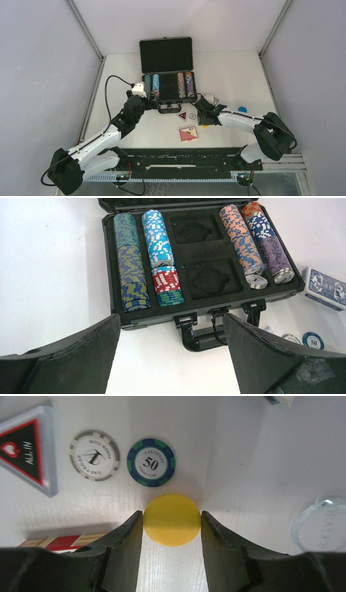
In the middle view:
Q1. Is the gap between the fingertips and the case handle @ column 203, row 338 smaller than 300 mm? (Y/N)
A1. Y.

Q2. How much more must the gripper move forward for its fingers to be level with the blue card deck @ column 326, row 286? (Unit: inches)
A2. Approximately 6.3 in.

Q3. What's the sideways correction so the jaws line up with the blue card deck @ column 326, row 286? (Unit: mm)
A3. Right by 313 mm.

